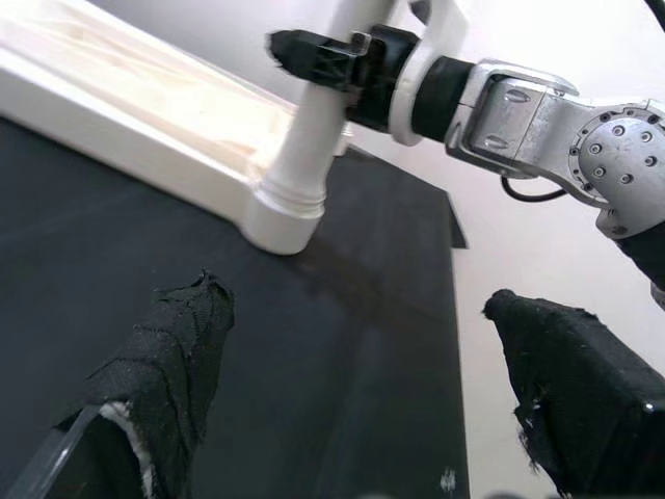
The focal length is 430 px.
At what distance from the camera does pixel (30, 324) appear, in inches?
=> 8.3 in
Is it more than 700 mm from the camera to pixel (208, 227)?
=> no
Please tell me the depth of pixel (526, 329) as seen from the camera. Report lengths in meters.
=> 0.091 m
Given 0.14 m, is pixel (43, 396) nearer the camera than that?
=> no
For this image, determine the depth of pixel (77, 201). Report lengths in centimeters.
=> 29.9 cm
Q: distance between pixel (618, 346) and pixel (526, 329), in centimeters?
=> 1.9 cm
